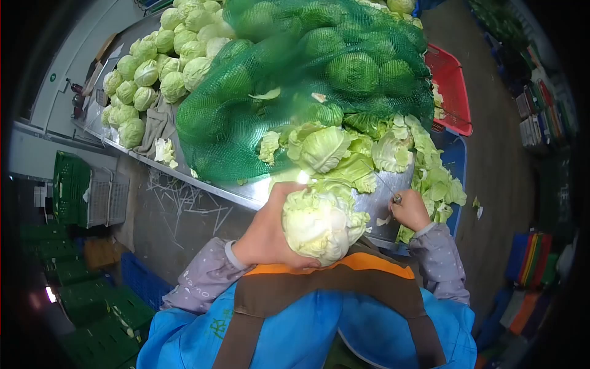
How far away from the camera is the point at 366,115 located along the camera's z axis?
46.8 cm

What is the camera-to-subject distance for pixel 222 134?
0.431 meters

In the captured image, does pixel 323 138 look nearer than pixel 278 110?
Yes

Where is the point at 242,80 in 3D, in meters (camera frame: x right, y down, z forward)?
(-0.151, -0.278, 0.458)

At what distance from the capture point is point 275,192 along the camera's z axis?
25.1 cm

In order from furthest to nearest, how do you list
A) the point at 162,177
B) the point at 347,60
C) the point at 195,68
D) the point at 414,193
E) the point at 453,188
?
the point at 162,177, the point at 453,188, the point at 195,68, the point at 347,60, the point at 414,193

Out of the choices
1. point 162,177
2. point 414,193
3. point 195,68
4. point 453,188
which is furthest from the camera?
point 162,177

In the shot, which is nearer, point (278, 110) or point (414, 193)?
point (414, 193)

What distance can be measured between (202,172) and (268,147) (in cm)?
20.0

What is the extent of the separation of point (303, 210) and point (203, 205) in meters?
1.401

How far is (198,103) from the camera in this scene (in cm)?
39.7

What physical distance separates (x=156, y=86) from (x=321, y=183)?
2.616ft

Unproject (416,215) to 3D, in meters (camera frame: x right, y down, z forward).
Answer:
(0.233, 0.067, 0.310)

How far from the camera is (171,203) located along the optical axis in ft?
4.680

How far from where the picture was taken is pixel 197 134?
417mm

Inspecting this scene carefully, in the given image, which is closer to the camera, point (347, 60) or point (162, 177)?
point (347, 60)

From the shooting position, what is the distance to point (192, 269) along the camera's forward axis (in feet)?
0.727

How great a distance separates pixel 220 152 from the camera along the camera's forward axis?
17.66 inches

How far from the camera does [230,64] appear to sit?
46.1 centimetres

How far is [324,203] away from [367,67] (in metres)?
0.367

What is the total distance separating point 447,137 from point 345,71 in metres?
0.769

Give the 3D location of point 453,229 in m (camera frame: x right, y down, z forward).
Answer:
(0.737, 0.232, 0.639)

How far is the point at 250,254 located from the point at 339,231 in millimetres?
123
